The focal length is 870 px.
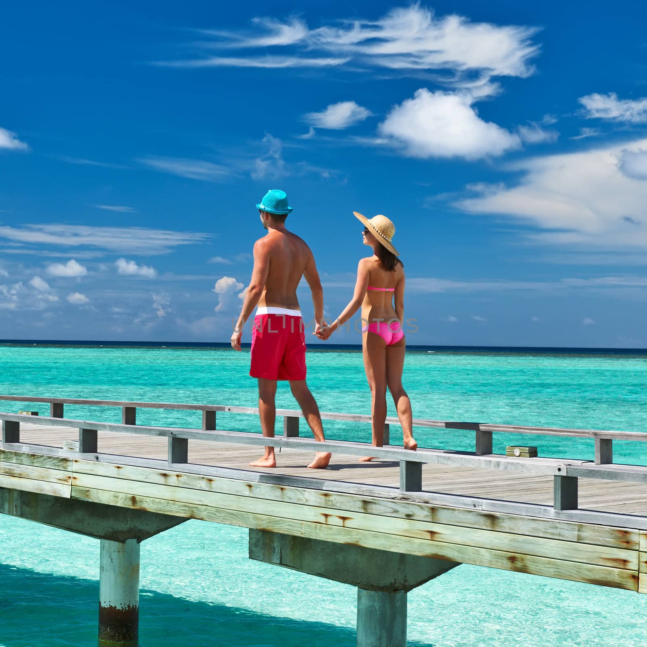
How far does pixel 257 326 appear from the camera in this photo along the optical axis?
6.76m

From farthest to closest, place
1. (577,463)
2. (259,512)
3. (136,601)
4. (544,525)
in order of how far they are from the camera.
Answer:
(136,601), (577,463), (259,512), (544,525)

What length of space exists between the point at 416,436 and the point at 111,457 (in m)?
28.3

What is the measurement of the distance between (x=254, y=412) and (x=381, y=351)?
7.20ft

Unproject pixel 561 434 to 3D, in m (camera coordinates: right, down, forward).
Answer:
(2.03, 0.95, 7.39)

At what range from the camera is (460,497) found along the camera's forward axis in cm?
538

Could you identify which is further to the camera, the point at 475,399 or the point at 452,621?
the point at 475,399

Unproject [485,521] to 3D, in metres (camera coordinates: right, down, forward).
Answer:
(0.97, 1.18, 5.18)

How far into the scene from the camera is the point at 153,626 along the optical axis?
11.4 metres

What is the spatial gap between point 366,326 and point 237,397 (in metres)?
46.8

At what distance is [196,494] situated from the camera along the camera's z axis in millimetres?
6750

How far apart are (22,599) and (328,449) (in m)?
8.71

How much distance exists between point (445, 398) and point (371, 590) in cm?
4890

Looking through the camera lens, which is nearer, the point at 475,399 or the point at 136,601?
the point at 136,601

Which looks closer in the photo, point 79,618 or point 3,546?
point 79,618

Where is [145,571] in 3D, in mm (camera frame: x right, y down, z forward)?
(-3065, 4279, 14945)

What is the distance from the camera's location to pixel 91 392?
54.7 meters

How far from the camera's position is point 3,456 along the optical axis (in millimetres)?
8375

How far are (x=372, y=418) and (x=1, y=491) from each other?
399 cm

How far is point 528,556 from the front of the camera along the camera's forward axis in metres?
5.01

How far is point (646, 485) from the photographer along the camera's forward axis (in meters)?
6.71

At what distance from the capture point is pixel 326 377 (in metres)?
74.9

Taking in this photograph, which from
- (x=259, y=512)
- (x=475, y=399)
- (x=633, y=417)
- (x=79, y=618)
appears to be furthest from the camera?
(x=475, y=399)
